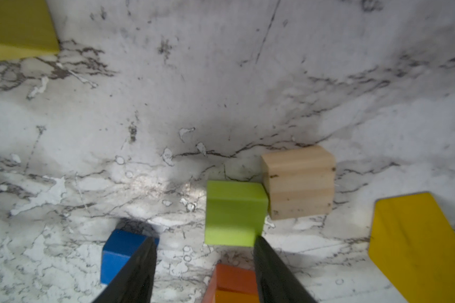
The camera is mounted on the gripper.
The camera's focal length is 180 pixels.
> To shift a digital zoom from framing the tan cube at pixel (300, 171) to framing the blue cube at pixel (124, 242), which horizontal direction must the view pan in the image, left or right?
left
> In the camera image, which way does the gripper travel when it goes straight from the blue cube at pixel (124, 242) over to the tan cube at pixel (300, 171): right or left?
right
